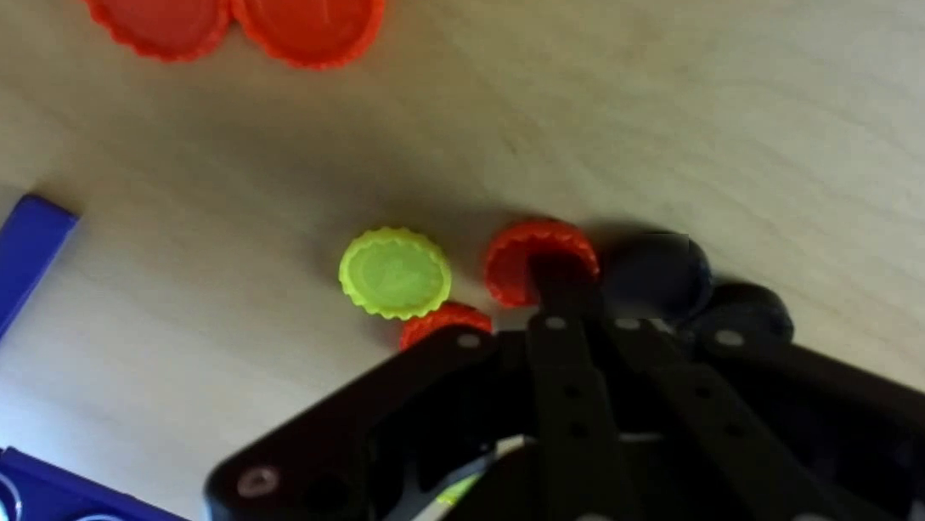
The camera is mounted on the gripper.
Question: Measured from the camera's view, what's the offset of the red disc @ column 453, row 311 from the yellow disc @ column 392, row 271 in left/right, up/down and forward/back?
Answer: Right: 0.017 m; down: 0.013 m; forward: 0.011 m.

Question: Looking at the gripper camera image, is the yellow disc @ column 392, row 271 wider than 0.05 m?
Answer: No.

